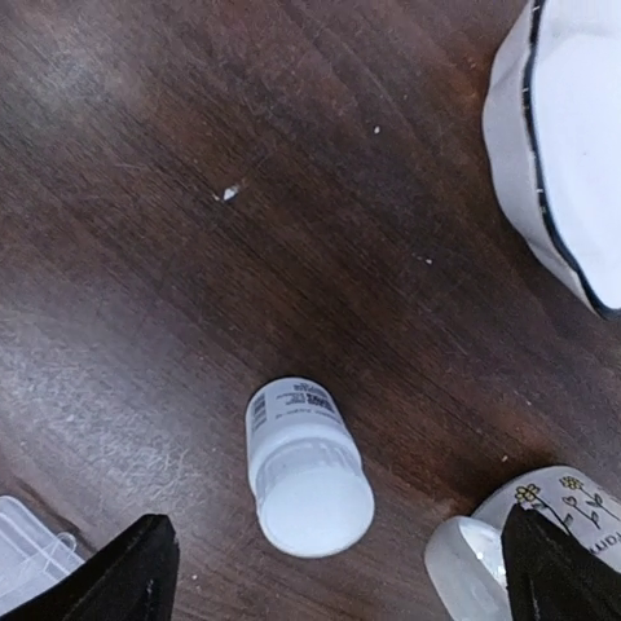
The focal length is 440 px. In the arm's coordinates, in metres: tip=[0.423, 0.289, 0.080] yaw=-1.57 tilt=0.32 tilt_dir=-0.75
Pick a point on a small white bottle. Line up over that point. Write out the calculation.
Small white bottle: at (311, 488)
Spot straight below the gripper: (333, 522)
Error right in the picture: about -0.005 m
Error up in the picture: about 0.011 m
Picture right, in the arm's axes = (cos(yaw), sin(yaw)) = (cos(-1.57), sin(-1.57)) = (0.001, -1.000)
Picture up, in the arm's axes = (-sin(yaw), cos(yaw)) = (1.000, 0.001)
Move = error right * picture right + error up * picture up = -0.005 * (0.001, -1.000) + 0.011 * (1.000, 0.001) = (0.011, 0.005) m
New position = tip + move = (0.423, 0.289) + (0.011, 0.005) = (0.434, 0.294) m
Length of the move = sqrt(0.011^2 + 0.005^2) = 0.012 m
Lined up to begin with (within 0.02 m)? 0.012 < 0.02, so yes
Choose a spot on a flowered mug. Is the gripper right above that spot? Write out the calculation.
Flowered mug: at (562, 492)
Spot straight below the gripper: (333, 522)
Error right in the picture: about 0.106 m
Error up in the picture: about -0.038 m, ignoring height (the point only appears above the landing spot because of the viewpoint)
Picture right, in the arm's axes = (cos(yaw), sin(yaw)) = (cos(-1.57), sin(-1.57)) = (0.001, -1.000)
Picture up, in the arm's axes = (-sin(yaw), cos(yaw)) = (1.000, 0.001)
Move = error right * picture right + error up * picture up = 0.106 * (0.001, -1.000) + (-0.038) * (1.000, 0.001) = (-0.038, -0.106) m
New position = tip + move = (0.423, 0.289) + (-0.038, -0.106) = (0.385, 0.183) m
Length of the move = sqrt((-0.038)^2 + (-0.106)^2) = 0.113 m
Lined up (within 0.02 m)? 0.113 >= 0.02, so no
